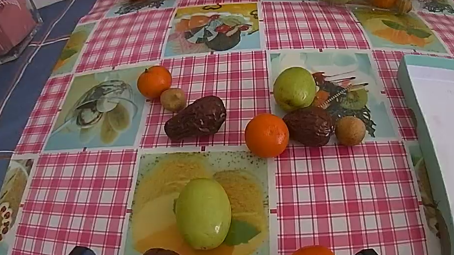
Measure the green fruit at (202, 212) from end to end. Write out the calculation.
Real span ≈ 5.0 cm
Opposite edges: (198, 178), (208, 248)
Span in pixels = sqrt((208 - 198)^2 + (248 - 178)^2) = 71 px
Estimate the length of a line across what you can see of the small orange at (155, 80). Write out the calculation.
Real span ≈ 3.5 cm
Opposite edges: (141, 93), (167, 70)
Span in pixels = sqrt((167 - 141)^2 + (93 - 70)^2) = 35 px
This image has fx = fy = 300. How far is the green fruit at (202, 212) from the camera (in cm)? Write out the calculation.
Distance from the camera = focal length * real span / span in pixels = 300 * 5.0 / 71 = 21.1 cm
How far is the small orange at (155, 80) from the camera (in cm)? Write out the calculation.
Distance from the camera = focal length * real span / span in pixels = 300 * 3.5 / 35 = 30.0 cm
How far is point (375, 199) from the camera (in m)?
0.223
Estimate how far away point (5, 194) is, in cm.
27.2
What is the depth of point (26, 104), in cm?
34.5
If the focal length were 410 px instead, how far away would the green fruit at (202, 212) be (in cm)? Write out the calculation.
Distance from the camera = focal length * real span / span in pixels = 410 * 5.0 / 71 = 28.9 cm
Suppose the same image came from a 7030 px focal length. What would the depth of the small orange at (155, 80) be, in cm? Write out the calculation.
Distance from the camera = focal length * real span / span in pixels = 7030 * 3.5 / 35 = 703.0 cm
